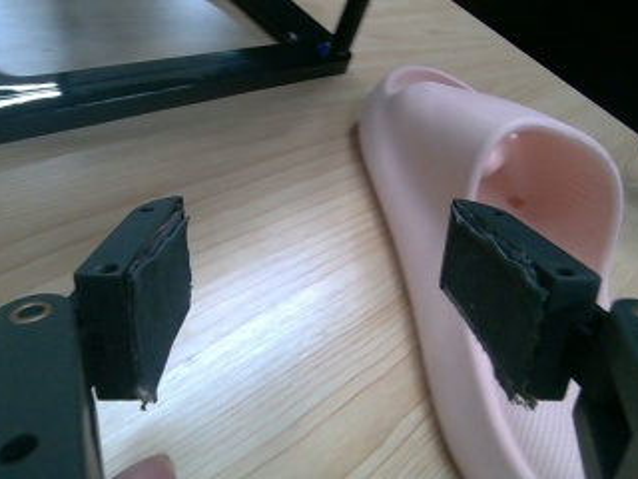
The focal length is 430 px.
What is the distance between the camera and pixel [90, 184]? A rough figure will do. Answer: 19 cm.
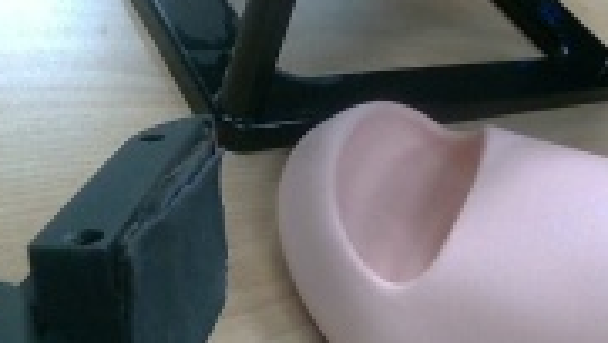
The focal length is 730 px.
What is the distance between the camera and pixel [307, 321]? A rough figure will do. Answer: 24 cm.
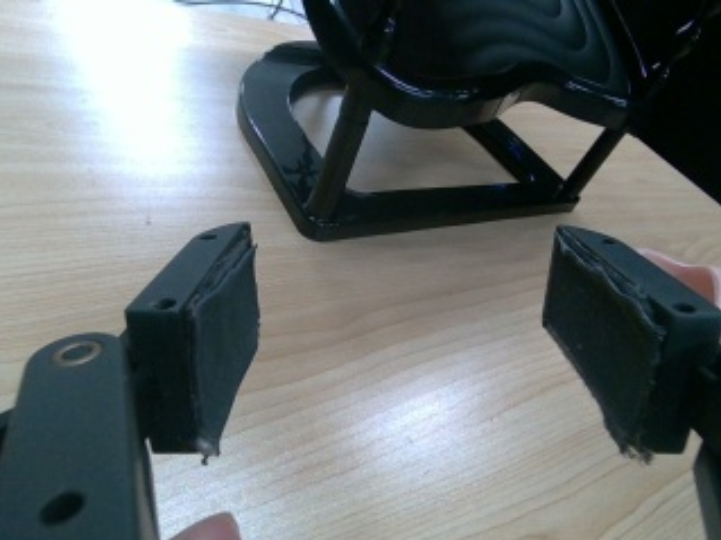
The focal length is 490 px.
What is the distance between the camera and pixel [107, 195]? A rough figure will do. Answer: 26 cm.
